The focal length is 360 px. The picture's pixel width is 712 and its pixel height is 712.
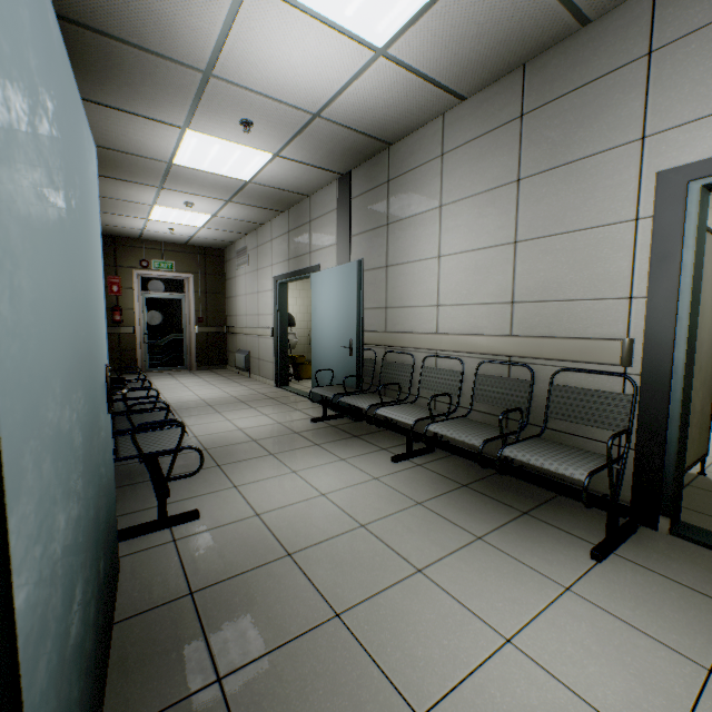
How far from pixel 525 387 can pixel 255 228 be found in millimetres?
6637

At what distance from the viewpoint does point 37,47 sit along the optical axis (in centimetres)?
73

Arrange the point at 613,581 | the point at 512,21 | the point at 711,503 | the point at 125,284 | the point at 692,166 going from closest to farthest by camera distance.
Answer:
1. the point at 613,581
2. the point at 692,166
3. the point at 512,21
4. the point at 711,503
5. the point at 125,284

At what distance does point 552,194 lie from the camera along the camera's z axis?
266 cm

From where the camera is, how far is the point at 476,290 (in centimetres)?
323

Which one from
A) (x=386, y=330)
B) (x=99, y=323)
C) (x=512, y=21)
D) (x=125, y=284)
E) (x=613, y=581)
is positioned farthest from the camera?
(x=125, y=284)

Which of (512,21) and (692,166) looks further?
(512,21)

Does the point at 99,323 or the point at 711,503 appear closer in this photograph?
the point at 99,323

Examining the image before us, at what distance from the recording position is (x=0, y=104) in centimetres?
52

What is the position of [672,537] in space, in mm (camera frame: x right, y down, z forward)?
(1908, 1097, 2146)

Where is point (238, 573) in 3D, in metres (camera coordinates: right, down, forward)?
(-0.60, 1.11, 1.82)

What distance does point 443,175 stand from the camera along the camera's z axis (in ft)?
11.4

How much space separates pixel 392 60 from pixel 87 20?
2116 mm

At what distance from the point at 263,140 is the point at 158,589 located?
4162 millimetres

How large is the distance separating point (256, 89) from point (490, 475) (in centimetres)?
388

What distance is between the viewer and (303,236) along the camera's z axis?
5.95m

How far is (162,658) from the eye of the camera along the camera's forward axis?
1.36 m

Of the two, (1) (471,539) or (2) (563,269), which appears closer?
(1) (471,539)

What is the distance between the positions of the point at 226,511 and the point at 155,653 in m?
1.05

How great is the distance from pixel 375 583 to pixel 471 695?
61cm

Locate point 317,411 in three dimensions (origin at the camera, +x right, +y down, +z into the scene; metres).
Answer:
(-0.56, 0.81, 5.21)

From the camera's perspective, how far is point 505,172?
295cm

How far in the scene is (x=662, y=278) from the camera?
214 centimetres
